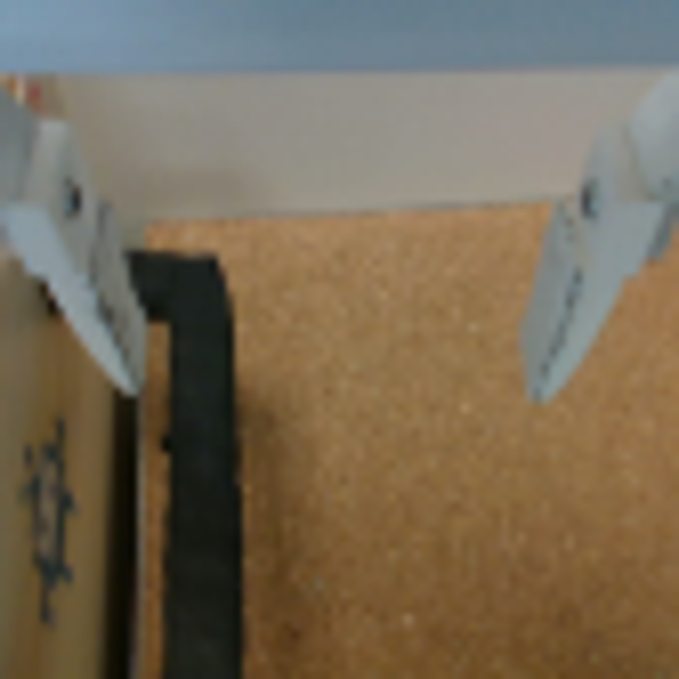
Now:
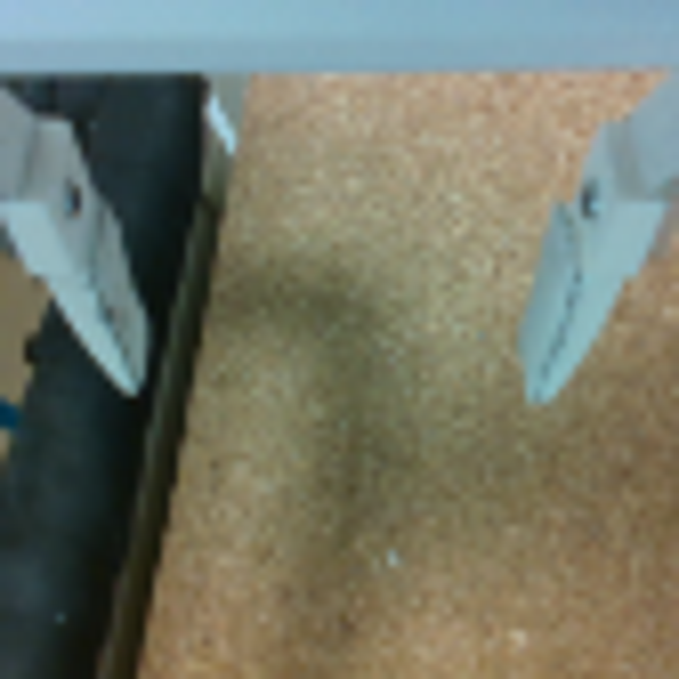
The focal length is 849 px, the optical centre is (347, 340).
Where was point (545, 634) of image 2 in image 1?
[422, 619]
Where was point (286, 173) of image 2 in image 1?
hidden
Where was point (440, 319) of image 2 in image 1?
[319, 421]
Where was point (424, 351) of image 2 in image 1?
[312, 444]
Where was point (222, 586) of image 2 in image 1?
hidden
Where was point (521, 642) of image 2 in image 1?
[408, 627]
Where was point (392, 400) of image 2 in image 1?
[295, 479]
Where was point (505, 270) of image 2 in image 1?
[357, 385]
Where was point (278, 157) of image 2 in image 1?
hidden
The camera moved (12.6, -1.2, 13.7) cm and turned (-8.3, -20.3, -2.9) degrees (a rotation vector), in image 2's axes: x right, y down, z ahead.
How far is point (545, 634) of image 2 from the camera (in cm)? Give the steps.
In image 1: (422, 619)
Lens distortion: small
With the camera's turn undone = (422, 619) rotated by (8.3, 20.3, 2.9) degrees = (727, 518)
Shift in x = 727 - 545 = 182 px
Pixels from centre = 727 - 347 = 380 px
Depth = (focal length × move right - pixels from centre × move ahead) / shift = (849 × 12.6 - 380 × 13.7) / 182 = (10697.4 - 5206) / 182 = 5491.4 / 182 = 30.2 cm
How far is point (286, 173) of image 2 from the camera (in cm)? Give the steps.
In image 1: hidden, so can't triangulate
Estimated depth ≈ 41.5 cm
